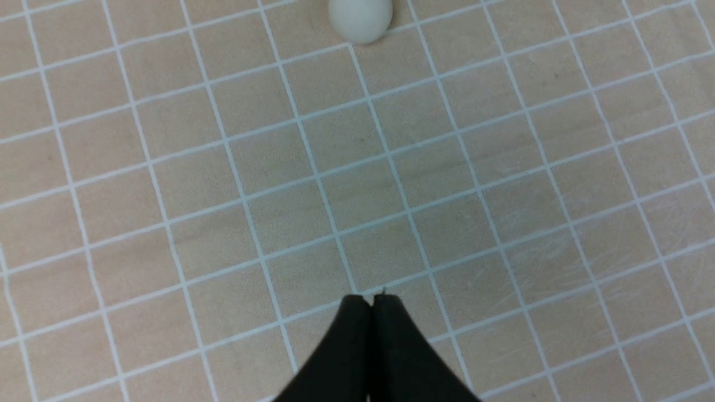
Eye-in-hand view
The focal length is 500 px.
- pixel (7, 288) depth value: 0.29 m.
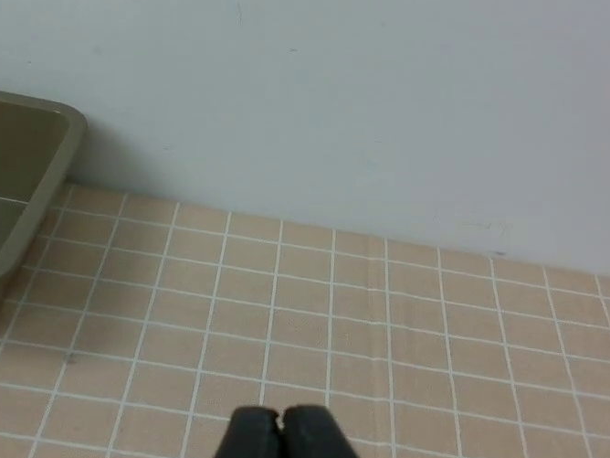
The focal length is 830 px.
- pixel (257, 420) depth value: 0.11 m.
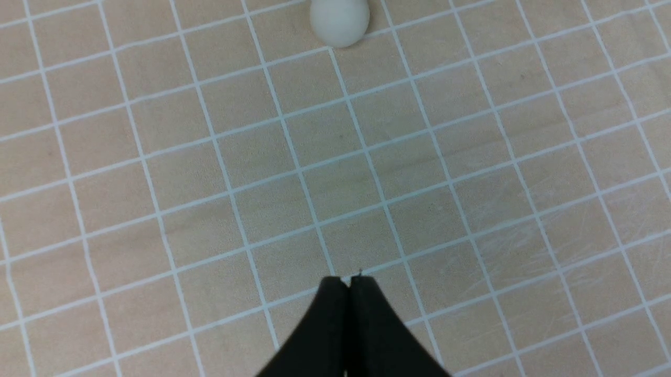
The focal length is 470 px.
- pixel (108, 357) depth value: 0.29 m.
